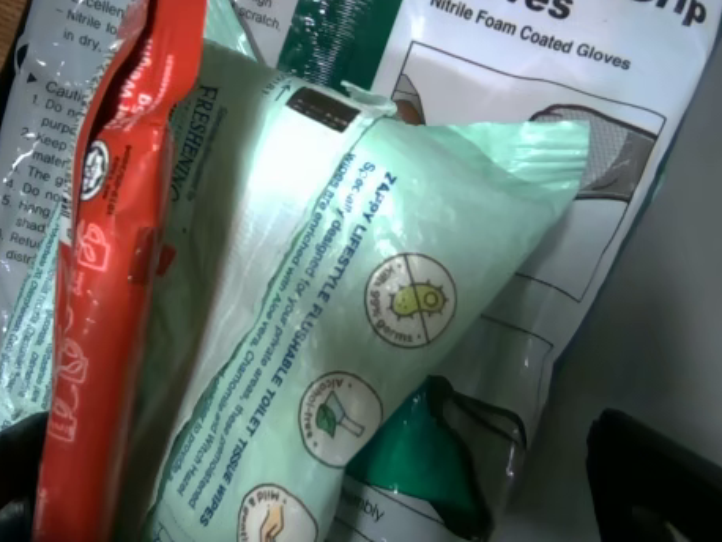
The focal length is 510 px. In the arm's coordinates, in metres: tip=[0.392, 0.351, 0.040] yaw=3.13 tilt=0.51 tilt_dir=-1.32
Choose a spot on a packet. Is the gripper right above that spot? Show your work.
Packet: pixel (349, 248)
Where the gripper would land: (325, 440)
Error right in the image ≈ 0.007 m
Error up in the image ≈ 0.035 m
Image right, in the arm's axes = (cos(yaw), sin(yaw)) = (cos(3.13), sin(3.13)) = (-1.000, 0.012)
Image up, in the arm's axes = (-sin(yaw), cos(yaw)) = (-0.012, -1.000)
Move = error right × image right + error up × image up = 0.007 × (-1.000, 0.012) + 0.035 × (-0.012, -1.000) = (-0.007, -0.035) m
New position = tip + move = (0.392, 0.351) + (-0.007, -0.035) = (0.385, 0.316) m
Length of the move = √((-0.007)² + (-0.035)²) = 0.036 m
Lined up (within 0.02 m)? 0.036 ≥ 0.02, so no
